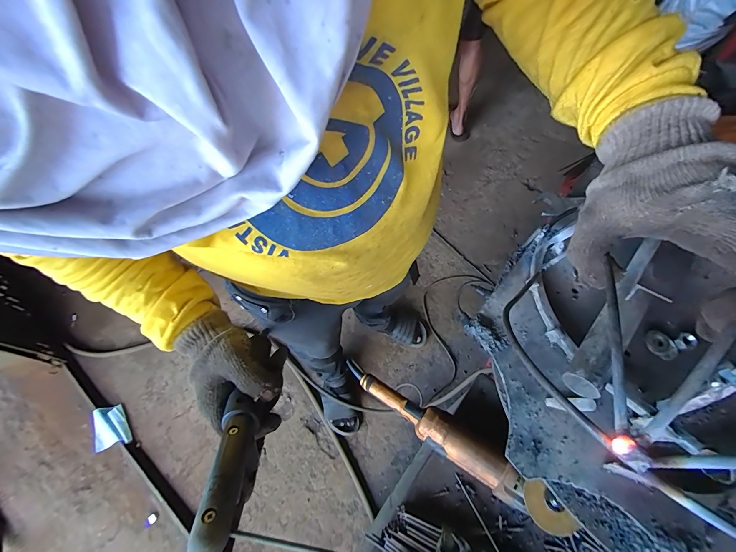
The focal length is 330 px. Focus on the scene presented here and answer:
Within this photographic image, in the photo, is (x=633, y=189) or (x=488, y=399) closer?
(x=633, y=189)

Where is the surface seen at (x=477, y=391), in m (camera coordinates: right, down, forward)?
(0.217, 0.229, 0.644)

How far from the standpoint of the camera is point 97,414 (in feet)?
3.58

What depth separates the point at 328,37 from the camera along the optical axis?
5.42 inches

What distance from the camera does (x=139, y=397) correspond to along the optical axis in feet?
3.69

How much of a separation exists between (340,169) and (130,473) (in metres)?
1.25

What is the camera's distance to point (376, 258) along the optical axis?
30.4 centimetres

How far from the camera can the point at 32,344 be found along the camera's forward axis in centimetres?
112.0

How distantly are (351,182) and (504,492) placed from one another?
0.53 metres

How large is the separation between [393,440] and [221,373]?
0.89 meters

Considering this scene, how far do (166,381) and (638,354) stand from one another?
133.5cm

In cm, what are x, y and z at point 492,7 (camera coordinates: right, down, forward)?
(10.7, -22.9, 27.9)

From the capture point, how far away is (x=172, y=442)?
1.05 metres

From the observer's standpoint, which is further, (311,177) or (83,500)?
(83,500)

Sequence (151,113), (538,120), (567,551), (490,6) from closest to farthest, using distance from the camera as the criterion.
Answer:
(151,113) < (490,6) < (567,551) < (538,120)

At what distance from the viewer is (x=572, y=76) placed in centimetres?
25.2

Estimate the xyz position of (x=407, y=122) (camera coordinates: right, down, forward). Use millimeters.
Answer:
(30, -116, 248)

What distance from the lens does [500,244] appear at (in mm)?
1384

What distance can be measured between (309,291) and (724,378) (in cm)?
35.5

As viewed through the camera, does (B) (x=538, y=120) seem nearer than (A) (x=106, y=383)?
No

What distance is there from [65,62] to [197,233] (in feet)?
0.32

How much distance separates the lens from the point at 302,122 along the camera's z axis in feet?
0.52

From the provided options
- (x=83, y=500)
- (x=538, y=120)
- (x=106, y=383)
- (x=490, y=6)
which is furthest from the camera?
(x=538, y=120)
